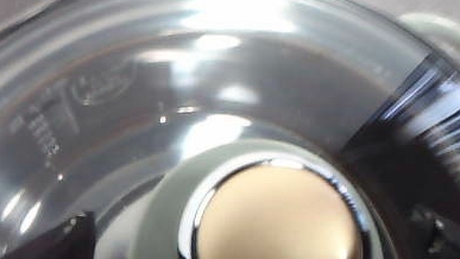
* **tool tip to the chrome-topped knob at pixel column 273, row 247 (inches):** 0.4
